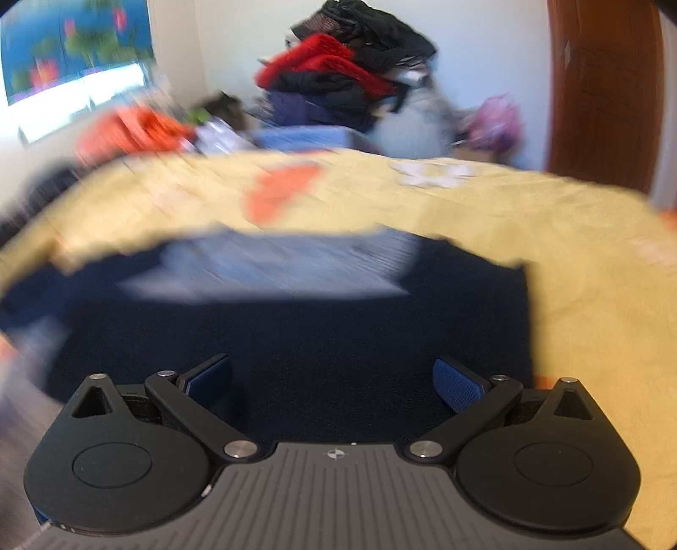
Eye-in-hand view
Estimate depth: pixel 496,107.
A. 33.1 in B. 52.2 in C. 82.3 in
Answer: B. 52.2 in
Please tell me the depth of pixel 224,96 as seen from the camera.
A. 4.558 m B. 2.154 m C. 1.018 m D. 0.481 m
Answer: B. 2.154 m
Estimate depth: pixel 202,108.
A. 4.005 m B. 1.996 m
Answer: B. 1.996 m
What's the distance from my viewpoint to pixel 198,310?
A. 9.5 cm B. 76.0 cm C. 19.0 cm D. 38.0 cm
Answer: C. 19.0 cm
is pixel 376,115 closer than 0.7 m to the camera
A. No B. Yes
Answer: A. No
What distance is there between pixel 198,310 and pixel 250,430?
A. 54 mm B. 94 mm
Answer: B. 94 mm
